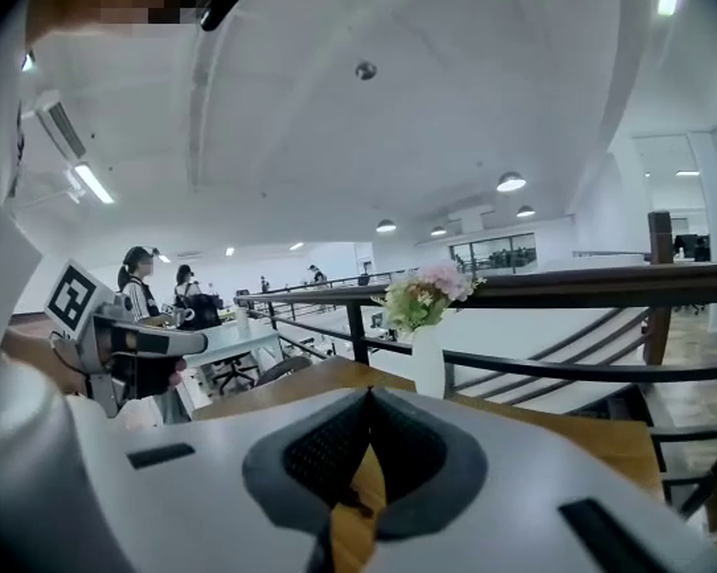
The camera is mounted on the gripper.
The distance between the lens and the spot at (203, 361) is 43.7 in.
The spot at (430, 305) appears at a camera distance of 15.6 in.
Of the spot at (271, 170) and the spot at (348, 105), nearest the camera position is the spot at (348, 105).
Out of the spot at (216, 355) and the spot at (420, 298), the one further from the camera is the spot at (216, 355).
Along the camera's viewing axis, the spot at (376, 160) is 139.1 in out.
The actual distance between the spot at (420, 298) and the spot at (376, 160) is close to 158.1 in.
